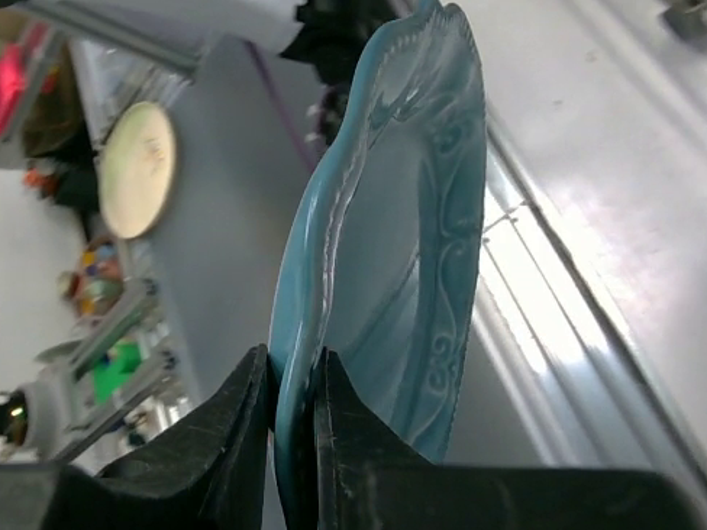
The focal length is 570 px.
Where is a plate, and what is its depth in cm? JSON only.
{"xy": [139, 152], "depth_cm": 89.1}
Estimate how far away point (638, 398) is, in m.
0.398
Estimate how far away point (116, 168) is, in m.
0.939
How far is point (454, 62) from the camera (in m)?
0.185
